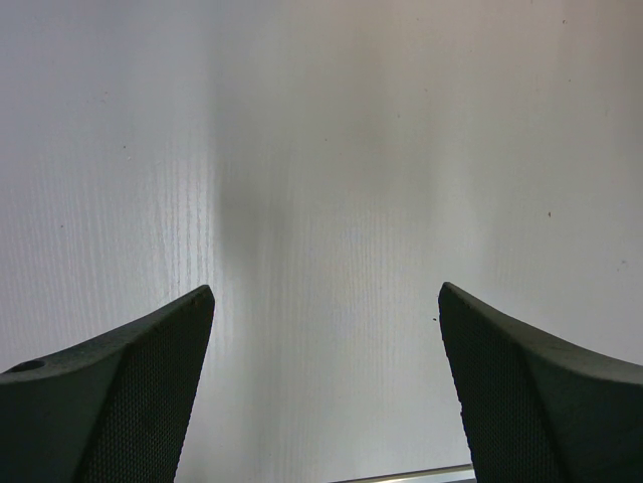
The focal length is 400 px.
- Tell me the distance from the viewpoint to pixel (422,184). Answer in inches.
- 11 inches
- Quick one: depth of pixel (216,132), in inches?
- 10 inches
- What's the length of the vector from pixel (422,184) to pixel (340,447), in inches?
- 8 inches
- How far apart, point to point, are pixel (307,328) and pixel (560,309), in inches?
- 8 inches
